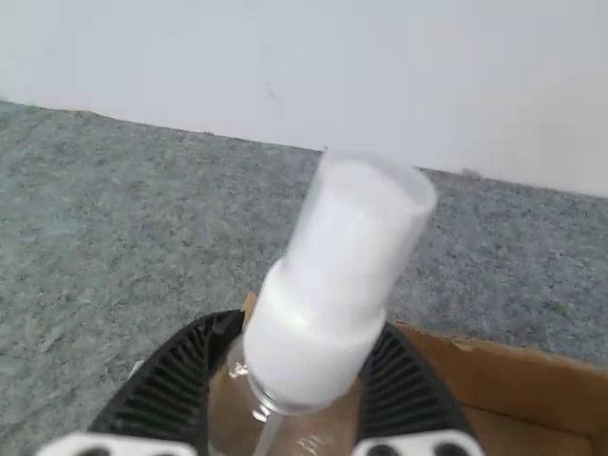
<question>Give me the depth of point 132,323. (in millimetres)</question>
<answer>281 mm</answer>
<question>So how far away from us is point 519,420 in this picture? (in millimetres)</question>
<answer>243 mm</answer>
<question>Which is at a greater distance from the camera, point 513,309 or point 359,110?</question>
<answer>Point 359,110</answer>
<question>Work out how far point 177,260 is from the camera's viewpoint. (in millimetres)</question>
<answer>318 mm</answer>
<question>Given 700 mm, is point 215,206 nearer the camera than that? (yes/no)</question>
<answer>Yes</answer>
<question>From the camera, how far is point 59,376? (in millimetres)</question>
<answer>254 mm</answer>
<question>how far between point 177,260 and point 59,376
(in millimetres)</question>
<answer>103 mm</answer>
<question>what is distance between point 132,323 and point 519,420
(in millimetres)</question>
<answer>242 mm</answer>
